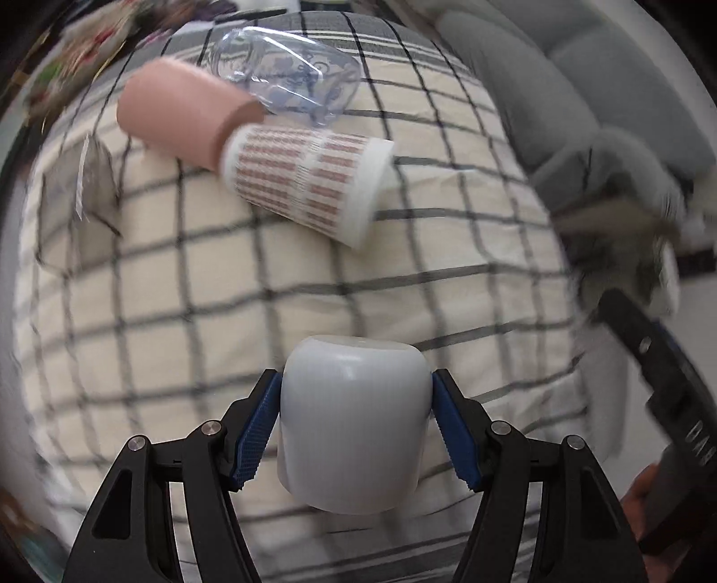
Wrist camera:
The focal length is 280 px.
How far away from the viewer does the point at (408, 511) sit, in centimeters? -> 17.0 cm
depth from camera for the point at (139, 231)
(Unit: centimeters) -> 15.3 cm
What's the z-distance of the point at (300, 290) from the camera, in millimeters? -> 174 mm
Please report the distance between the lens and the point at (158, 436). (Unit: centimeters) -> 13.9 cm
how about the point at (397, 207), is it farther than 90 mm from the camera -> yes
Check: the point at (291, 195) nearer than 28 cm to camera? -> yes
